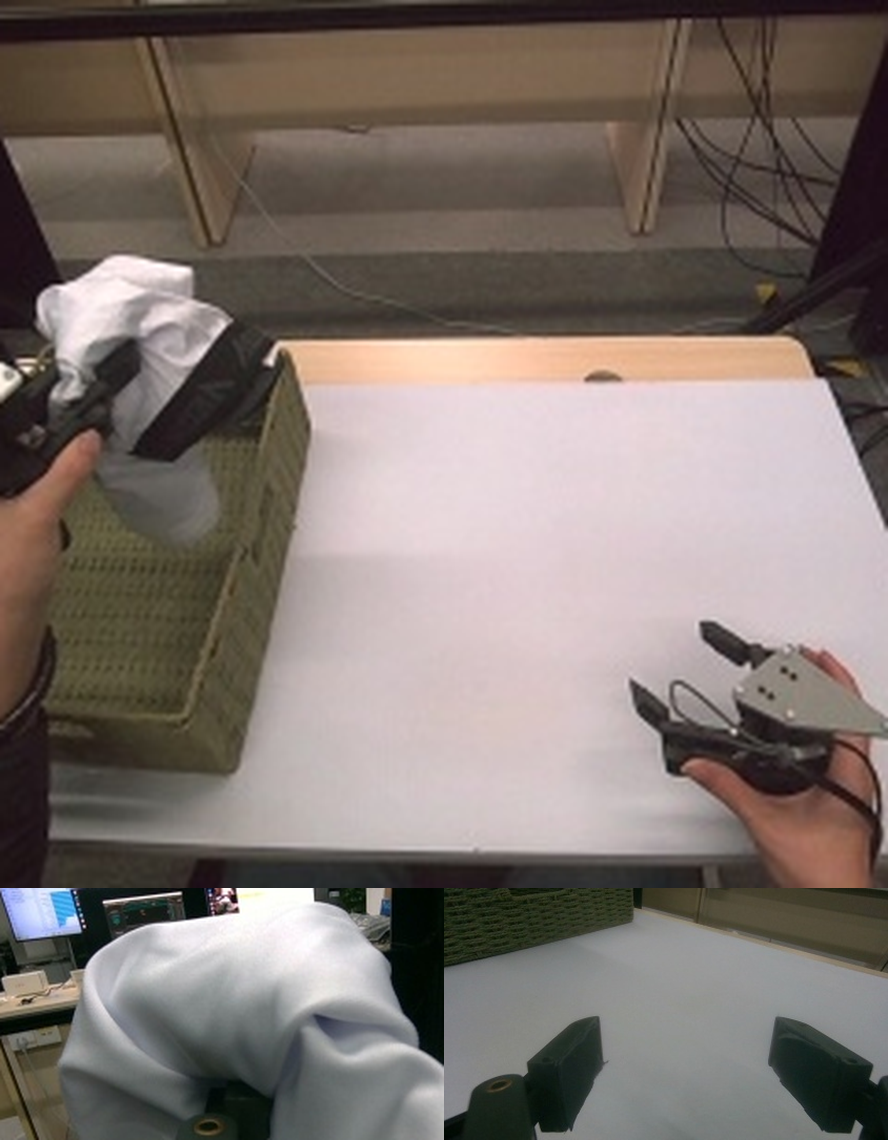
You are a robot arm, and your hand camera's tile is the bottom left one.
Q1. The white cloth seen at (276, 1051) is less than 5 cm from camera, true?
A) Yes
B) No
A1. B)

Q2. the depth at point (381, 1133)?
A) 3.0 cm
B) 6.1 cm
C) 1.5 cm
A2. B)

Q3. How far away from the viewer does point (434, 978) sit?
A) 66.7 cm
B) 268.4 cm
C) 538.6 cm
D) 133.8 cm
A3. D)

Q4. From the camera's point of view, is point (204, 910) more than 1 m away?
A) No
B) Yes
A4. B)

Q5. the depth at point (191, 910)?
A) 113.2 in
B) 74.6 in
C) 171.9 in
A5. B)

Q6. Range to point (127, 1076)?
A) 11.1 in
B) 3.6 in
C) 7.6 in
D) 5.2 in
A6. B)

